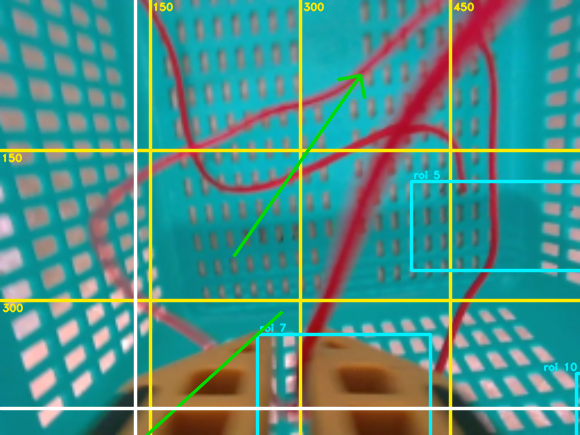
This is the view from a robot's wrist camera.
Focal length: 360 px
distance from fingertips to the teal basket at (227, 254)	10.9cm.
